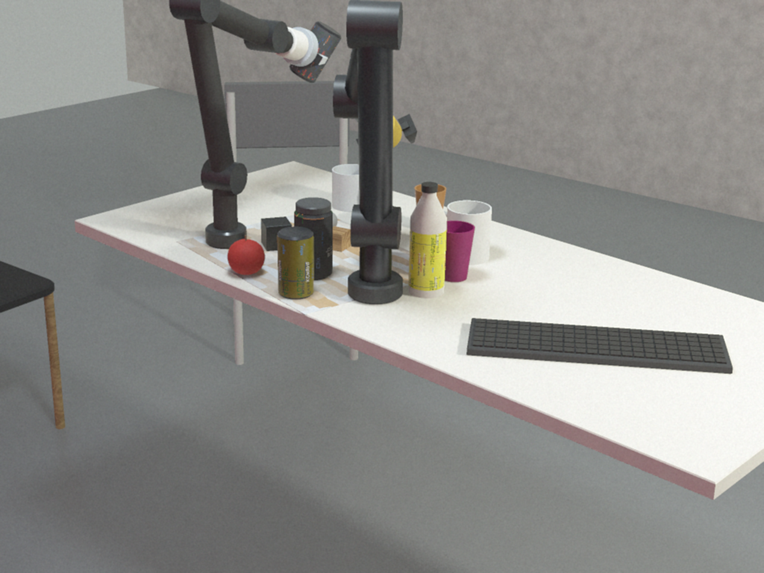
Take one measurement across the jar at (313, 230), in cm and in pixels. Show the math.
True span ≈ 15.7 cm
Edges: (313, 197), (313, 280)
Apparent span = 280 - 197 = 83 px
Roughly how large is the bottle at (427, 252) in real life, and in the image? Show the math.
True span ≈ 21.7 cm
Edges: (426, 298), (429, 182)
Apparent span = sqrt((429 - 426)^2 + (298 - 182)^2) = 116 px
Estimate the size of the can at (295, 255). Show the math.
True span ≈ 13.2 cm
Edges: (295, 227), (296, 299)
Apparent span = sqrt((296 - 295)^2 + (299 - 227)^2) = 72 px
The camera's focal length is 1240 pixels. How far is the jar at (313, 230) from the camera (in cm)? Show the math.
Distance from the camera = focal length * true span / apparent span = 1240 * 15.7 / 83 = 234.6 cm
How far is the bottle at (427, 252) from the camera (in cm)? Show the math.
Distance from the camera = focal length * true span / apparent span = 1240 * 21.7 / 116 = 232.0 cm
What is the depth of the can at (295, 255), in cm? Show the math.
Distance from the camera = focal length * true span / apparent span = 1240 * 13.2 / 72 = 227.3 cm
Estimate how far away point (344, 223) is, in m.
2.669
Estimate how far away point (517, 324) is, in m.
2.150
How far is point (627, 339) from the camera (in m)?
2.101
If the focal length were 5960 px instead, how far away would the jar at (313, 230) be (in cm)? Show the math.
Distance from the camera = focal length * true span / apparent span = 5960 * 15.7 / 83 = 1127.4 cm
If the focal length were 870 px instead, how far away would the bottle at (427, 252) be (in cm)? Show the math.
Distance from the camera = focal length * true span / apparent span = 870 * 21.7 / 116 = 162.8 cm
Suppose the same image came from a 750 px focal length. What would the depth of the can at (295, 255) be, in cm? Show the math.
Distance from the camera = focal length * true span / apparent span = 750 * 13.2 / 72 = 137.5 cm
